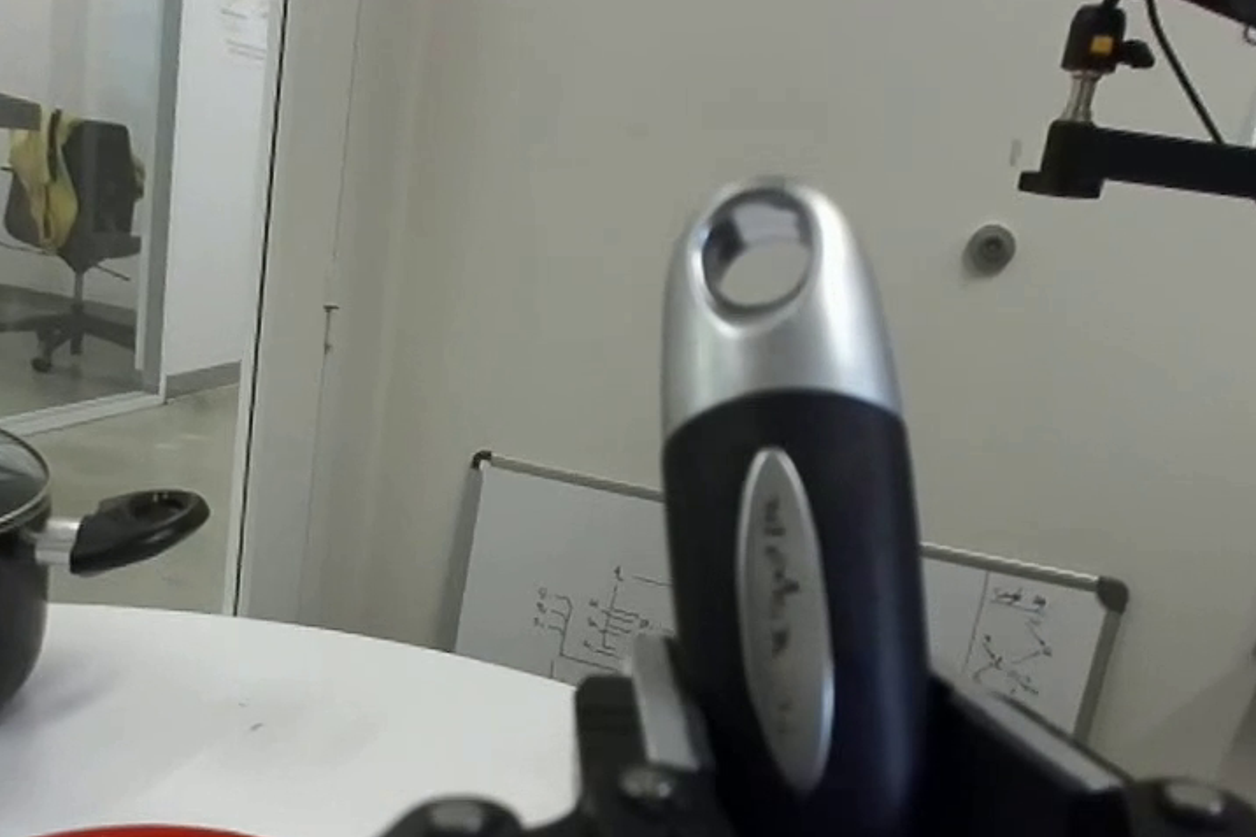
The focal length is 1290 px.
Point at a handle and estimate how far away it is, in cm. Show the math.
Location: (793, 532)
Edges: (676, 608), (919, 590)
Size in pixels = √((919 - 676)² + (608 - 590)²) = 244 px
True size ≈ 2.8 cm
Depth = focal length × true size / size in pixels = 1290 × 2.8 / 244 = 14.8 cm
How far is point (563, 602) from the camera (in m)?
2.02
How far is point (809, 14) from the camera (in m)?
1.70
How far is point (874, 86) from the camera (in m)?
1.70
